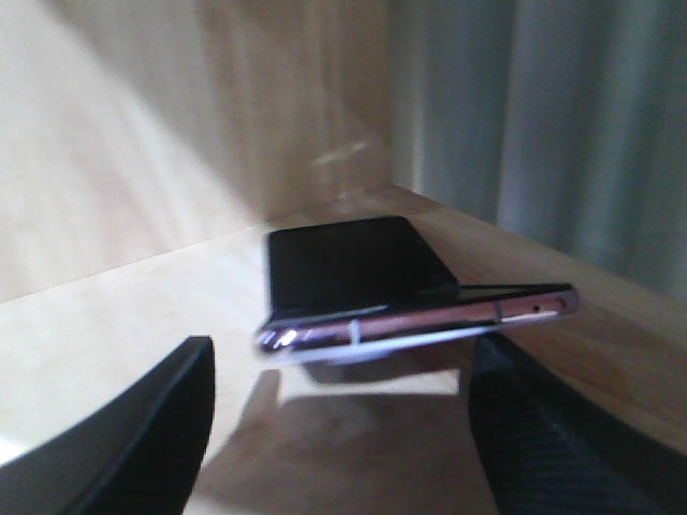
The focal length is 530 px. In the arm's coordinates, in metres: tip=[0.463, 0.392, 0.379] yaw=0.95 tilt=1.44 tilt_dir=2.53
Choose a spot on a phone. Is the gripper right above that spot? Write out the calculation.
Phone: pixel (365, 283)
Spot straight below the gripper: (360, 514)
Offset right in the image ≈ 0.007 m
Offset up in the image ≈ 0.111 m
Image right, in the arm's axes = (cos(yaw), sin(yaw)) = (cos(0.95), sin(0.95)) = (0.582, 0.813)
Image up, in the arm's axes = (-sin(yaw), cos(yaw)) = (-0.813, 0.582)
Move = offset right * image right + offset up * image up = 0.007 * (0.582, 0.813) + 0.111 * (-0.813, 0.582) = (-0.086, 0.070) m
Goal = tip + move = (0.463, 0.392) + (-0.086, 0.070) = (0.377, 0.462) m
Length of the move = sqrt((-0.086)^2 + 0.070^2) = 0.111 m
Lined up (within 0.02 m)? 0.111 >= 0.02, so no
